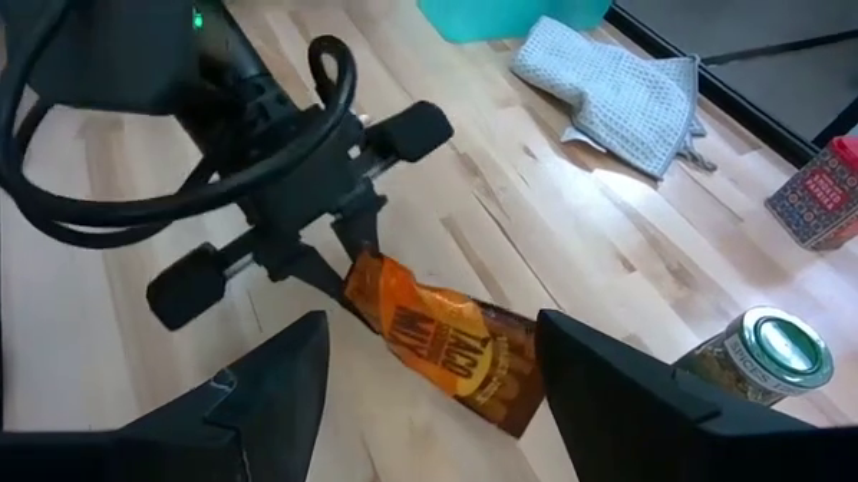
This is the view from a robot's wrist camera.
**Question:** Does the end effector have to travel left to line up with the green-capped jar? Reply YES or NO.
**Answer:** NO

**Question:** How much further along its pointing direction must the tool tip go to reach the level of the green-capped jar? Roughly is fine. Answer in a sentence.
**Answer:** Looking down the gripper's axis, the fingertips are behind the green-capped jar by 10 cm.

